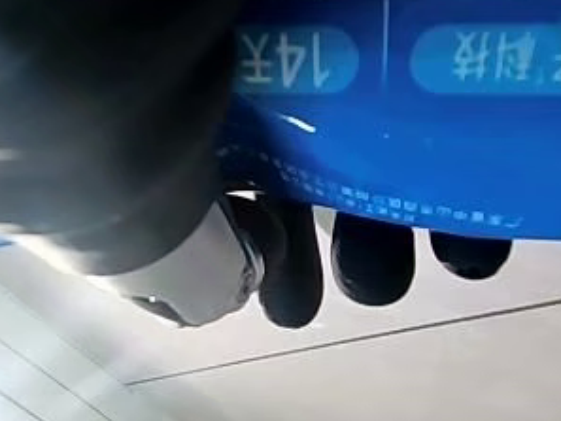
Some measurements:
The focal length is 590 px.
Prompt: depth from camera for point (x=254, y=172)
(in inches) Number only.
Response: 4.1

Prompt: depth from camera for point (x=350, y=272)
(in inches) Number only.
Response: 5.2

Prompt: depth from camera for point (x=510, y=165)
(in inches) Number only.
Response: 3.5

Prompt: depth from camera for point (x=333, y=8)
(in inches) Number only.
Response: 3.3

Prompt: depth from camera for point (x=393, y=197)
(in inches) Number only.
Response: 3.9

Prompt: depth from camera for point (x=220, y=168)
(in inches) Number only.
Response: 3.9

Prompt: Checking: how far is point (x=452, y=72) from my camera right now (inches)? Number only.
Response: 3.3

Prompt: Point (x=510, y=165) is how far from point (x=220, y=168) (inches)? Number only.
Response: 1.8

